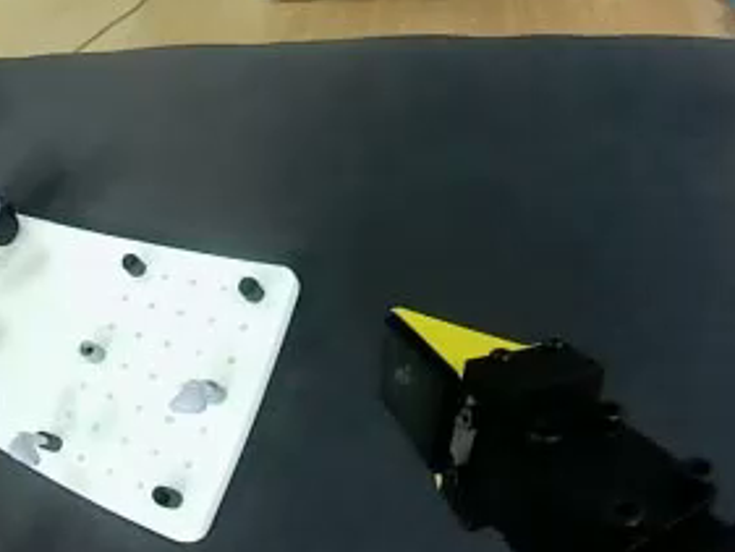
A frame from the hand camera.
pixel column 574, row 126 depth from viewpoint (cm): 32.2
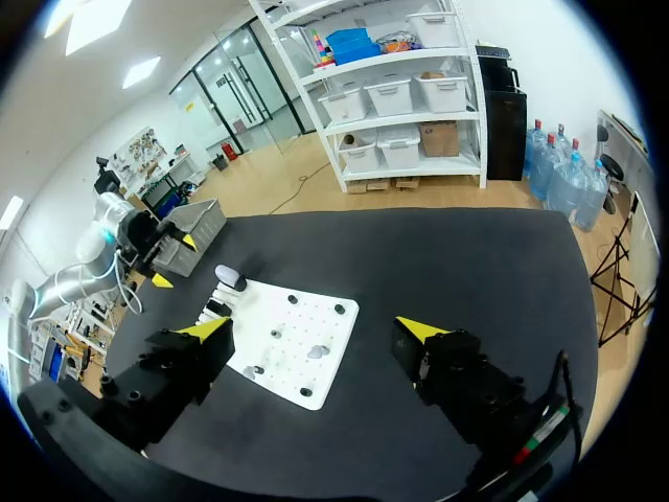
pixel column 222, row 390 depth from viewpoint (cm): 26.6
